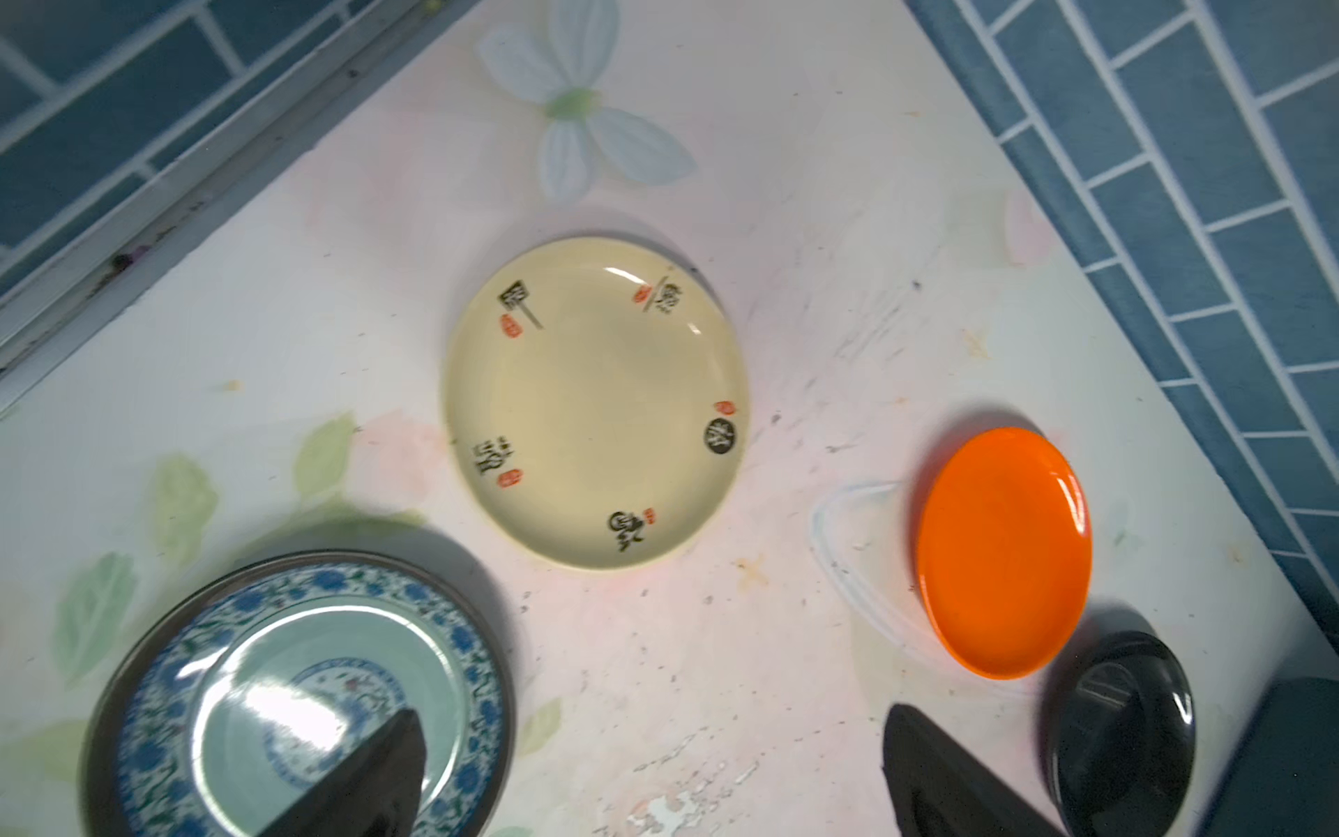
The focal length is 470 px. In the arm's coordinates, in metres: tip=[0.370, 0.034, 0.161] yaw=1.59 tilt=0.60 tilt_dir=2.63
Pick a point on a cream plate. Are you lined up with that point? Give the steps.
Cream plate: pixel (595, 413)
Where the gripper would land if lowered vertically: (558, 570)
Error right in the picture ≈ 0.018 m
Error up in the picture ≈ 0.074 m
Picture right, in the arm's axes = (cos(yaw), sin(yaw)) = (cos(1.59), sin(1.59)) = (-0.019, 1.000)
Picture up, in the arm's axes = (-sin(yaw), cos(yaw)) = (-1.000, -0.019)
Move = error right × picture right + error up × picture up = 0.018 × (-0.019, 1.000) + 0.074 × (-1.000, -0.019) = (-0.074, 0.017) m
Target = tip + move = (0.370, 0.034) + (-0.074, 0.017) = (0.296, 0.051) m
Length of the move = √((-0.074)² + 0.017²) = 0.076 m
Lined up (within 0.02 m)? 0.076 ≥ 0.02, so no
